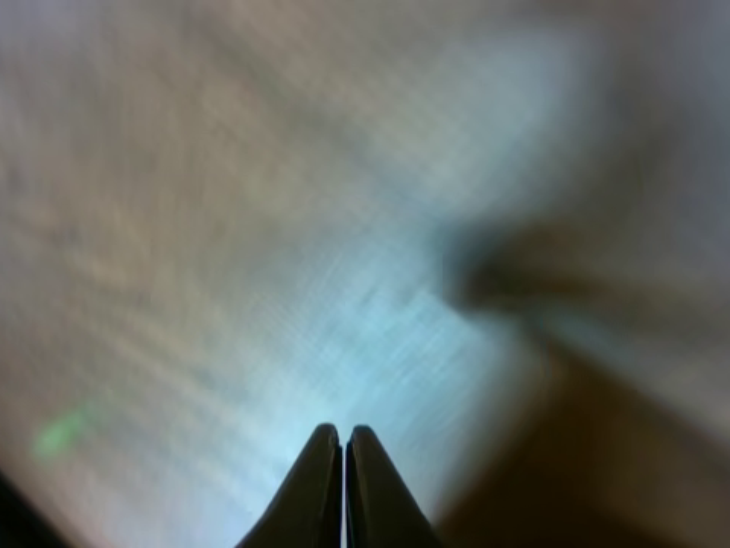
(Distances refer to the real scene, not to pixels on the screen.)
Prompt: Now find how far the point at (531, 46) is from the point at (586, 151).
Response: 2.2 cm.

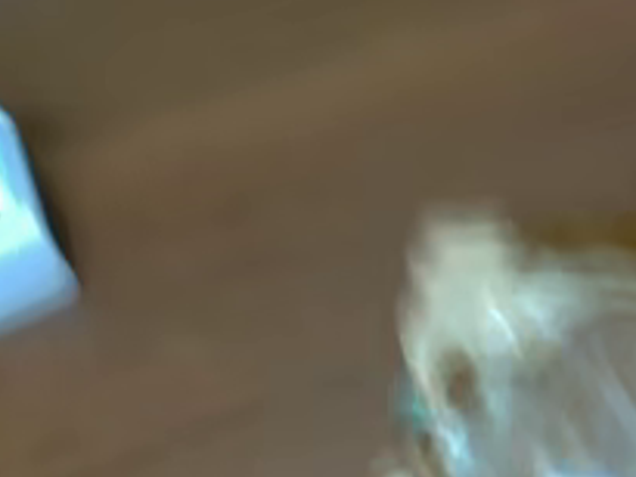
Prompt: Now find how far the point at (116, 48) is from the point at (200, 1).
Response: 6.7 cm.

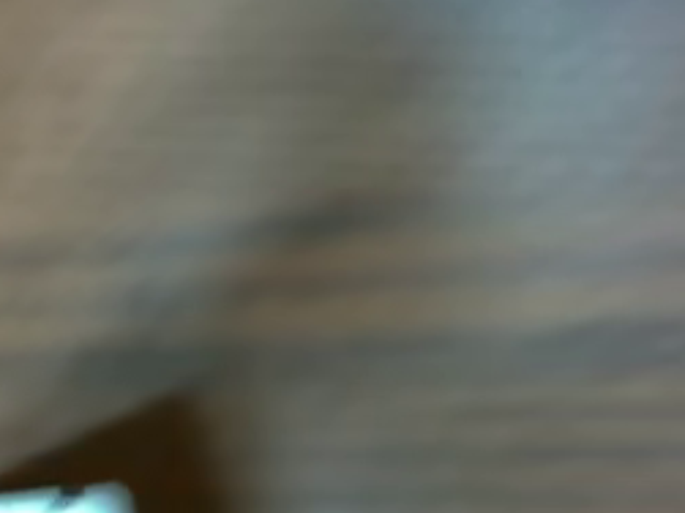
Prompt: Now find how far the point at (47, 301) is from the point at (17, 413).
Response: 2.5 cm.

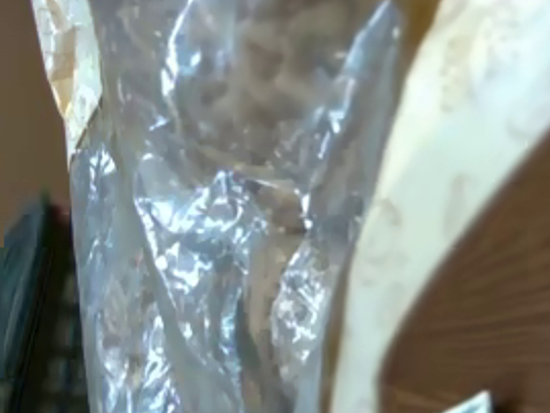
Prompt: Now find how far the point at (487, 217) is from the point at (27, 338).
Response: 36.9 cm.

